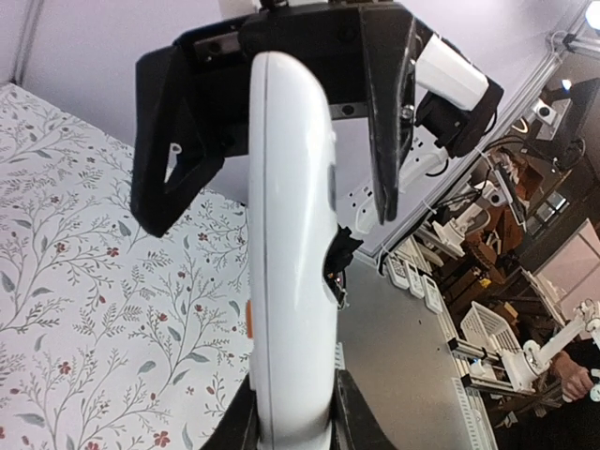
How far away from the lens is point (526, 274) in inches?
104.33

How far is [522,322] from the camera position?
8.659 ft

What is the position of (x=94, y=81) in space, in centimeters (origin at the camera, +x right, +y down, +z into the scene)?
(-43.8, -30.0, 55.0)

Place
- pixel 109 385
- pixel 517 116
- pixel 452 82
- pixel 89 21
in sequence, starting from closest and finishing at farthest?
pixel 109 385
pixel 452 82
pixel 89 21
pixel 517 116

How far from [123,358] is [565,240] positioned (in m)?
4.083

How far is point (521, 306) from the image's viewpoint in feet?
8.773

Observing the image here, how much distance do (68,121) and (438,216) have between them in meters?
1.385

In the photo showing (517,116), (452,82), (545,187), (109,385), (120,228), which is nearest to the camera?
(109,385)

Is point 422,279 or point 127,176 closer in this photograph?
point 127,176

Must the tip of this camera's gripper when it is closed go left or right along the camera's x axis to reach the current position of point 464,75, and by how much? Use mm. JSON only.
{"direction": "right", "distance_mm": 193}

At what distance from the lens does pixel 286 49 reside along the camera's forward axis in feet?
0.400

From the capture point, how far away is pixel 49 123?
1.536 ft

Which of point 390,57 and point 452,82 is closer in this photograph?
point 390,57

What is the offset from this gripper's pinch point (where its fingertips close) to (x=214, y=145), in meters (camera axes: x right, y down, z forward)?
(-0.041, -0.089, 0.058)

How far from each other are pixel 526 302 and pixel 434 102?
326.9cm

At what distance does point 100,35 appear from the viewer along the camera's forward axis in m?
0.497

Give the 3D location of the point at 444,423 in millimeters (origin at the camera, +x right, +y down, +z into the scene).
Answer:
(284, 392, 487)

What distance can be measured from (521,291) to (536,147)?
9.643ft

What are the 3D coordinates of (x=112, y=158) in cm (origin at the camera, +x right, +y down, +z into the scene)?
(-34.2, -11.3, 51.7)

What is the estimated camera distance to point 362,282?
0.696 m

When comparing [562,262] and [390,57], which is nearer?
[390,57]

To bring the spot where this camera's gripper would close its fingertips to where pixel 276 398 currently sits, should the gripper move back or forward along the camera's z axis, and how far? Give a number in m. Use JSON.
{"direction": "back", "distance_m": 0.025}

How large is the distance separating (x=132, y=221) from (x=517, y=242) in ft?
14.607

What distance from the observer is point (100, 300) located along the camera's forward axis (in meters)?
0.327

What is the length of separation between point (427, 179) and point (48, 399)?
777 mm

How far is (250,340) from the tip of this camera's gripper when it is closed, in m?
0.352

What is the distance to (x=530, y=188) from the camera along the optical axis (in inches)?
136.97
